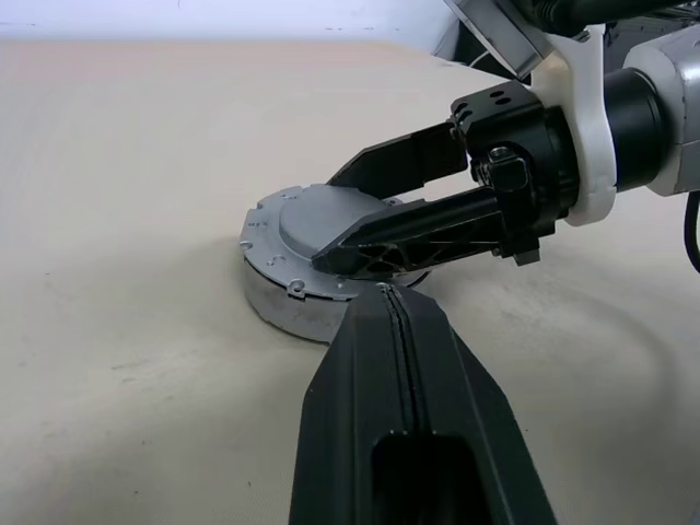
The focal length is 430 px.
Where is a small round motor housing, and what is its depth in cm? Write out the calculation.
Location: (295, 221)
Opposite edges: (288, 332), (327, 186)
Size in pixels = sqrt((327 - 288)**2 + (332 - 186)**2) = 151 px
True size ~ 7.6 cm
Distance = focal length * true size / size in pixels = 430 * 7.6 / 151 = 21.6 cm
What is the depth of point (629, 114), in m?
0.159
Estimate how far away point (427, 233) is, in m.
0.154
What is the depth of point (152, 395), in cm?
17.3
